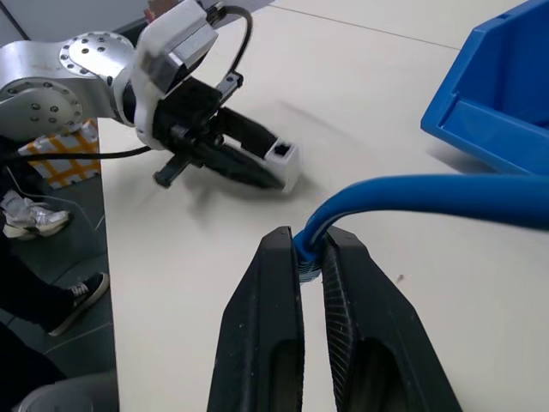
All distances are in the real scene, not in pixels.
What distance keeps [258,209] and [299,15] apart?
43.6 cm

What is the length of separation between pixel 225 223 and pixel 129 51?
0.509ft

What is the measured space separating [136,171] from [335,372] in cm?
32.1

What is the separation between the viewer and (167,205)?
28.8 centimetres

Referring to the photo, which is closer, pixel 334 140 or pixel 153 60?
pixel 153 60

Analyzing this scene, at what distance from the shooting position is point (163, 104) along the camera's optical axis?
238mm

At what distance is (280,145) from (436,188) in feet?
0.638

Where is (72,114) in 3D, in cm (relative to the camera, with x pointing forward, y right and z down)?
(26.4, -15.9, -7.6)

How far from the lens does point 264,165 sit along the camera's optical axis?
0.780 feet

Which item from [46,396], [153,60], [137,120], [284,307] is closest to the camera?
[284,307]

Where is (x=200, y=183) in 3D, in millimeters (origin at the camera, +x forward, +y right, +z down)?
(294, -63, -23)

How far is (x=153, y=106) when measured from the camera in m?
0.229

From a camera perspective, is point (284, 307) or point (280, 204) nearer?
point (284, 307)

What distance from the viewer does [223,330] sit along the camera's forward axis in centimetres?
6.5

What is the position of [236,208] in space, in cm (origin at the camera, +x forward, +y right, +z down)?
(25.7, -2.7, -0.1)

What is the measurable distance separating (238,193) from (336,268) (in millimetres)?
200

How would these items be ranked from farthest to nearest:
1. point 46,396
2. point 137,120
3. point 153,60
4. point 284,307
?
point 46,396 > point 137,120 > point 153,60 > point 284,307

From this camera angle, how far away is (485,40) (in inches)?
7.52

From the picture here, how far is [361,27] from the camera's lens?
431mm

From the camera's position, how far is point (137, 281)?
0.239 m

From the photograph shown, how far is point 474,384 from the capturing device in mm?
141

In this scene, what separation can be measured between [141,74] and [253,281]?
0.600ft

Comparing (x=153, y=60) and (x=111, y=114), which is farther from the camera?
(x=111, y=114)
